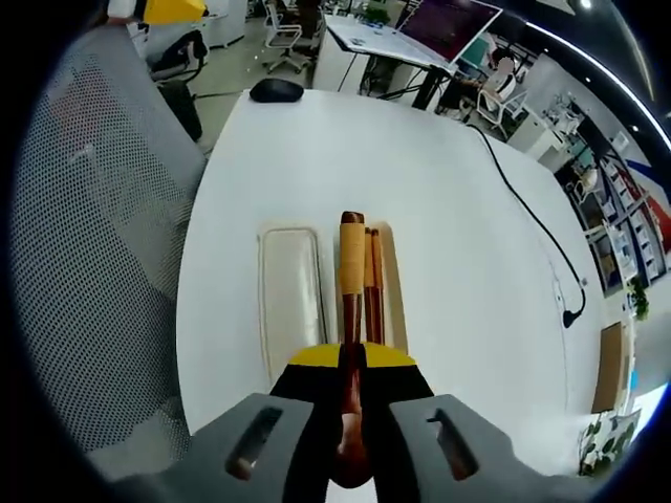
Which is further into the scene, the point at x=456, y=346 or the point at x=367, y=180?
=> The point at x=367, y=180
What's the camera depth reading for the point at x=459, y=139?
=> 41.9 centimeters
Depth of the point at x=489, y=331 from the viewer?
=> 21.5 centimeters
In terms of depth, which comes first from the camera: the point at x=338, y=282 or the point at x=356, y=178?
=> The point at x=338, y=282
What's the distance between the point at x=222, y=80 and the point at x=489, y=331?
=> 306.8 centimeters
